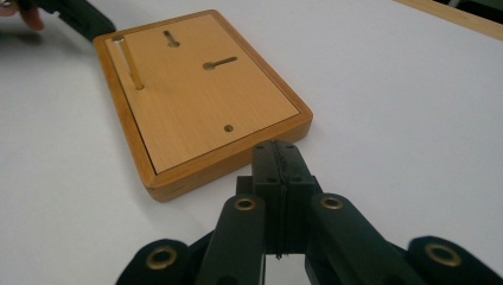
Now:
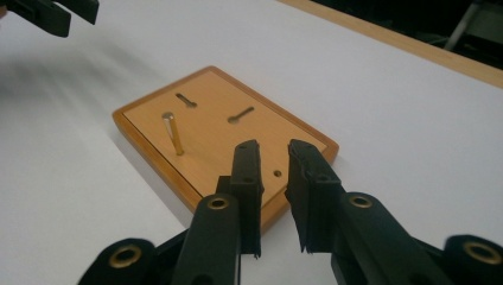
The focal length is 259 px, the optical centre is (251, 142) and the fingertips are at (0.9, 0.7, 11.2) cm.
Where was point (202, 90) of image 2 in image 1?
[192, 32]
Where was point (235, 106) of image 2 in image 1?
[218, 53]
